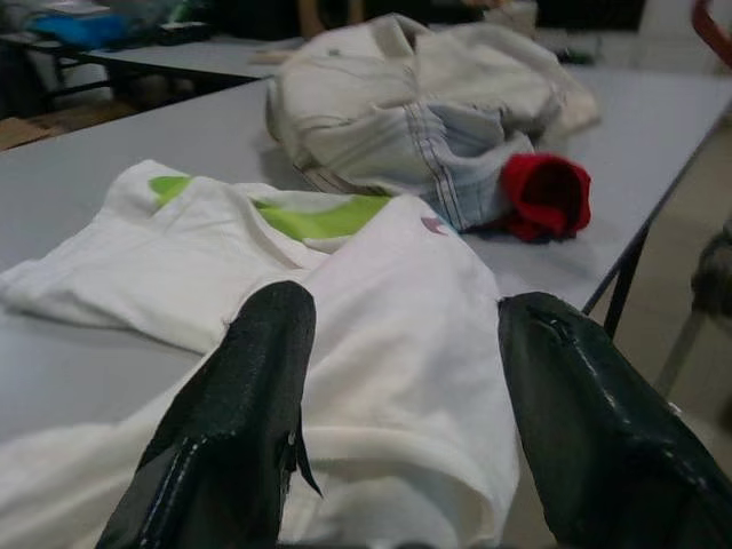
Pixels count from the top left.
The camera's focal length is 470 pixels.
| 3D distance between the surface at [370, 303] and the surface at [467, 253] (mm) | 73 |
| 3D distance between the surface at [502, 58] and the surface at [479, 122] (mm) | 202 |
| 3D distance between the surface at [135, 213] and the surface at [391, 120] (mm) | 240 |
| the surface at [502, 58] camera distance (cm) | 47.9 |
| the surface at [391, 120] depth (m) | 0.317 |
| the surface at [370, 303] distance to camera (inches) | 8.0 |
